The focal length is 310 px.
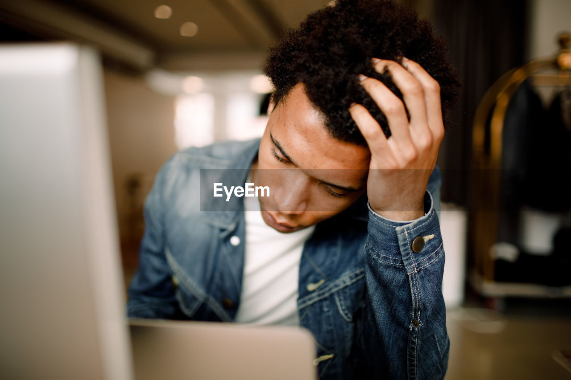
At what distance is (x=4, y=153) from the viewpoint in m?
0.22

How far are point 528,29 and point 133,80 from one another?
7.33 feet

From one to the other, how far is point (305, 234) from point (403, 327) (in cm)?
24

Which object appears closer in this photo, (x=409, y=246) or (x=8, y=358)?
(x=8, y=358)

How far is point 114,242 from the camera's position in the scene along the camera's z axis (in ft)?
0.73

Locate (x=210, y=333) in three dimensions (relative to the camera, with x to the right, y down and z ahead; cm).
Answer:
(-9, 18, 38)

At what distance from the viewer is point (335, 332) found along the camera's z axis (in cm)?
60

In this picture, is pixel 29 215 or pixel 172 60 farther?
pixel 172 60

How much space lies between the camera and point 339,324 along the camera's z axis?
0.59m

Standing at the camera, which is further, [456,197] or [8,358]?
[456,197]

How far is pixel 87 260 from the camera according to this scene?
215mm

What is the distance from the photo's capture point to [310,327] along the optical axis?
2.00 ft

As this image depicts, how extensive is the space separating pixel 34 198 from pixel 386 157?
34 cm

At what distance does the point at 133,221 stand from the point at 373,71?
2.33 ft

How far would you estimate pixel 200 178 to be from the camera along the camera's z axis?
60cm

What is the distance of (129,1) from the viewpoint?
67cm

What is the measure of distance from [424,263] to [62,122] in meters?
0.42

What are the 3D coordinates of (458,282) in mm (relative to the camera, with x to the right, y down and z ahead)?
(913, 486, 1643)

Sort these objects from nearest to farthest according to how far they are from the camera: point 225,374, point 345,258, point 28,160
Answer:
point 28,160 → point 225,374 → point 345,258

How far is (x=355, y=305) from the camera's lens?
0.57 metres

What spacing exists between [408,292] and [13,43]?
476mm

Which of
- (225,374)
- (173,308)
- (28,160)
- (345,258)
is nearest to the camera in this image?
(28,160)

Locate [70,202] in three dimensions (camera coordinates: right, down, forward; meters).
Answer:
(-0.15, 0.01, 0.21)
